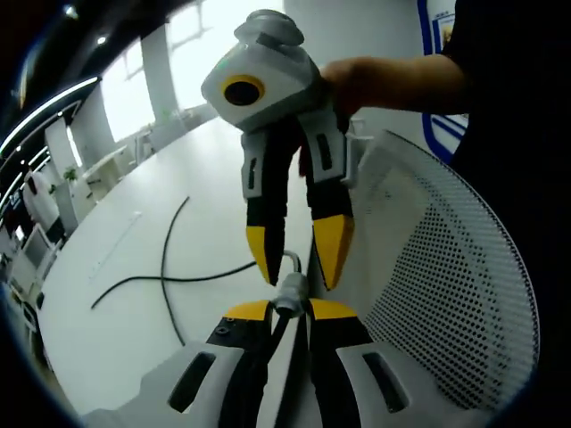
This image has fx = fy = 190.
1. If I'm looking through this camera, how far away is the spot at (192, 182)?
roughly 61.8 centimetres
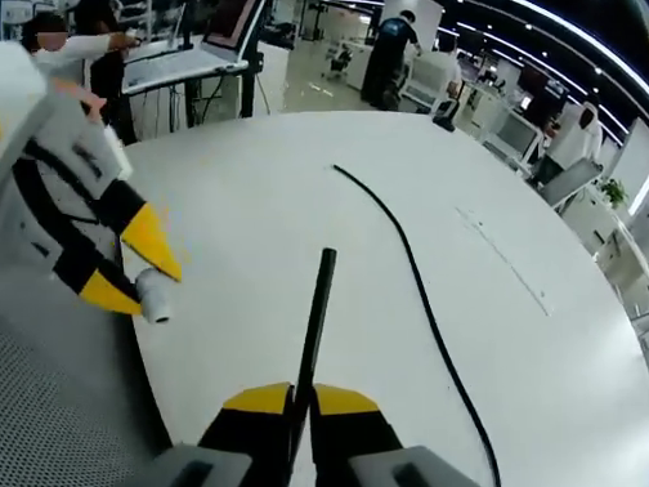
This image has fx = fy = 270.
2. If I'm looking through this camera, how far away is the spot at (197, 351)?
roughly 23.4 centimetres
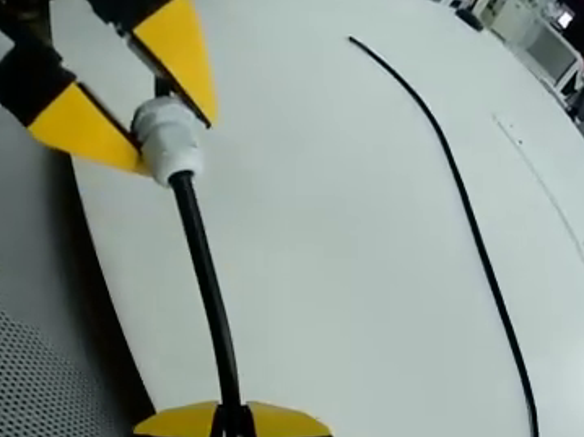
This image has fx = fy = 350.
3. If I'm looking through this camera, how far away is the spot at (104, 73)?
roughly 28.9 centimetres
